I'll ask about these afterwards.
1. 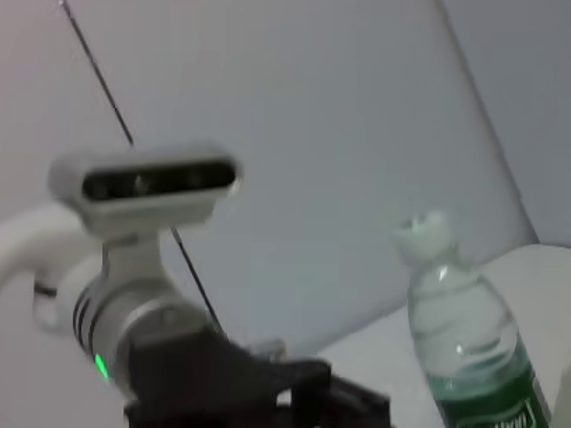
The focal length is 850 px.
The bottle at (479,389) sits 0.449 meters from the camera.
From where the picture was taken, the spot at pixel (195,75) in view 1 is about 0.843 meters away.
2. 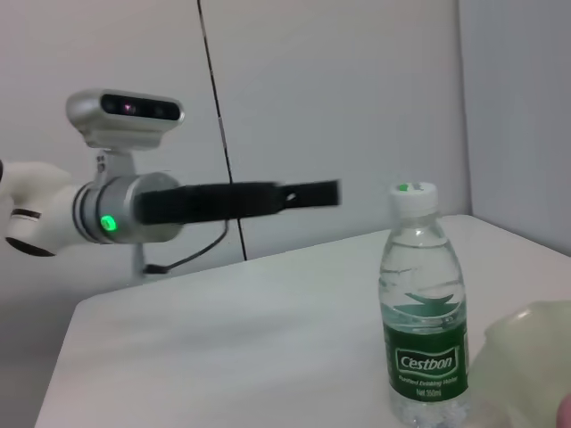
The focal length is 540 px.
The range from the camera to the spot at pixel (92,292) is 0.751 meters.
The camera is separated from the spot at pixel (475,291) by 0.597 meters.
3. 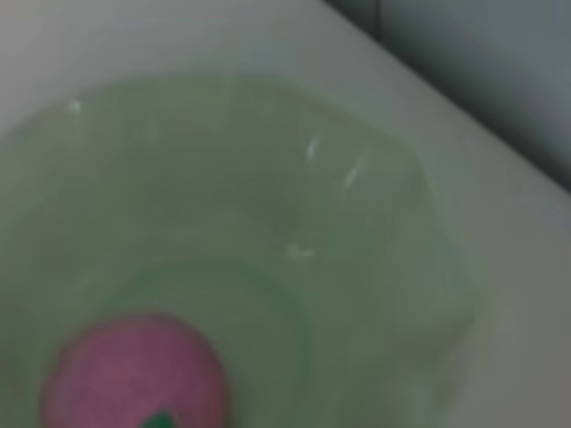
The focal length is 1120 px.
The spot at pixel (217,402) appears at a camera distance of 0.406 meters.
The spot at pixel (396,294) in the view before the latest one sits 0.372 meters from the camera.
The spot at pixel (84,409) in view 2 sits 0.486 meters from the camera.
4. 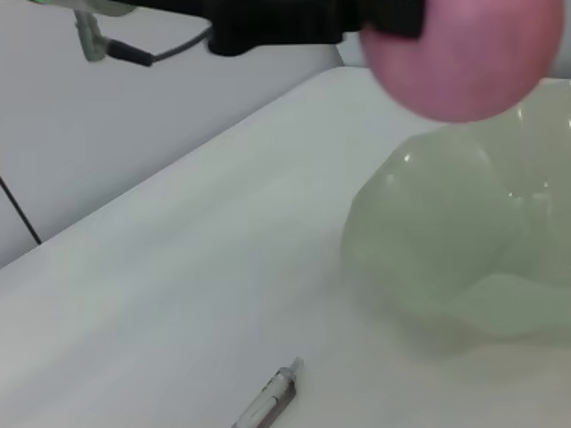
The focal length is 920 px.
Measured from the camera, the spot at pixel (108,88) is 0.874 meters away.
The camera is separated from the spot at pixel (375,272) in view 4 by 0.443 meters.
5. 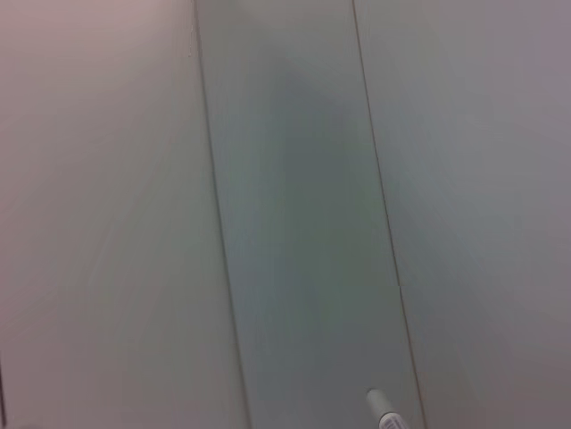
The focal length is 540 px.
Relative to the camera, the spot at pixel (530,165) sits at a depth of 0.489 meters.
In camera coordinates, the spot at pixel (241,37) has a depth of 0.898 meters.
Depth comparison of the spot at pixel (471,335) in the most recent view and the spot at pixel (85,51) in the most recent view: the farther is the spot at pixel (85,51) in the most recent view.
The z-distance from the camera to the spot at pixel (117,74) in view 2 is 0.685 meters.
